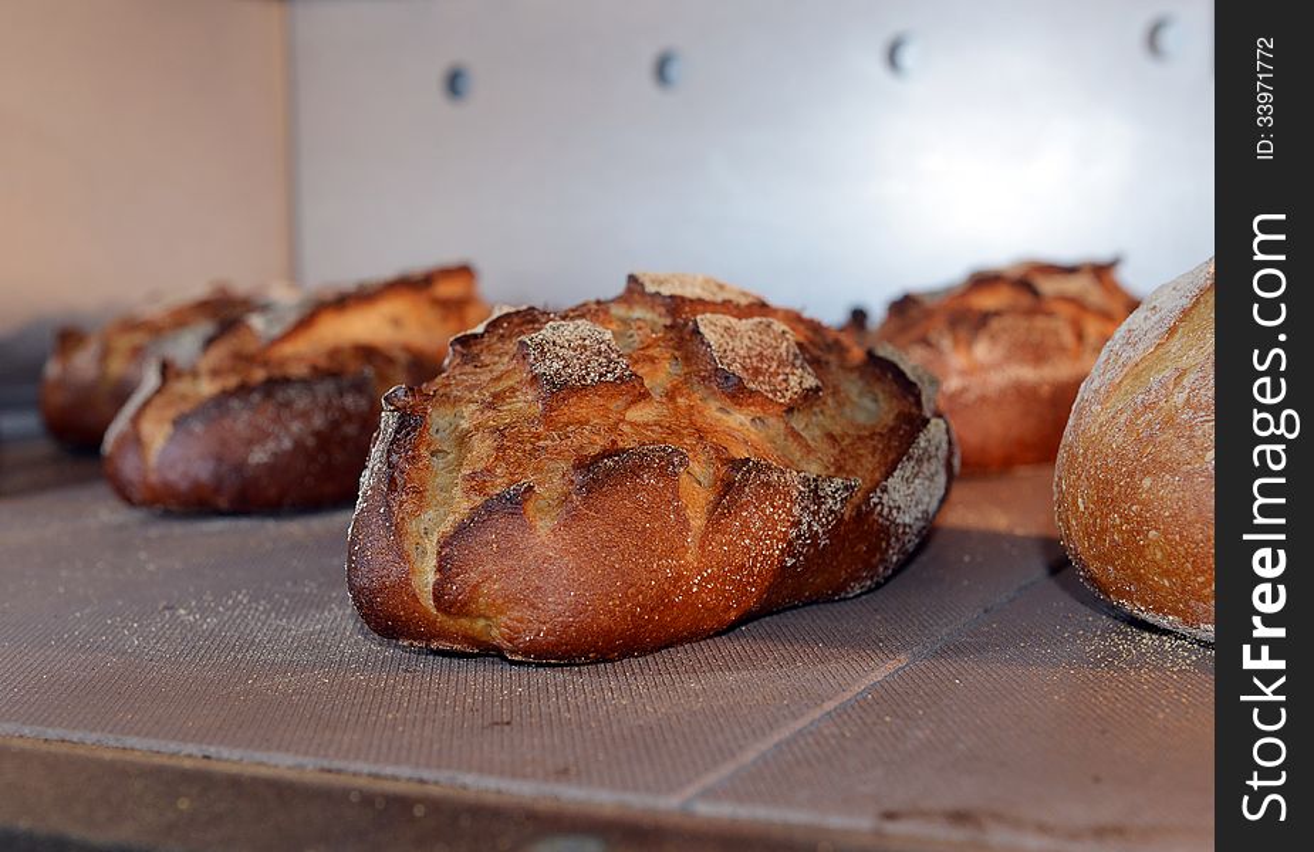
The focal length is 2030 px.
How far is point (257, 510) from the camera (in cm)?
114.1
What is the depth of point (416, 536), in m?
0.822
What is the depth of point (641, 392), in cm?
85.9
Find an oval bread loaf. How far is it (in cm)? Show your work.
Pixel: (641, 474)
Edges: (351, 526), (943, 423)
Span in pixels = sqrt((943 - 351)^2 + (526 - 423)^2) = 601 px
Actual span ≈ 25.0 cm
Distance = focal length * actual span / span in pixels = 2030 * 25.0 / 601 = 84.4 cm
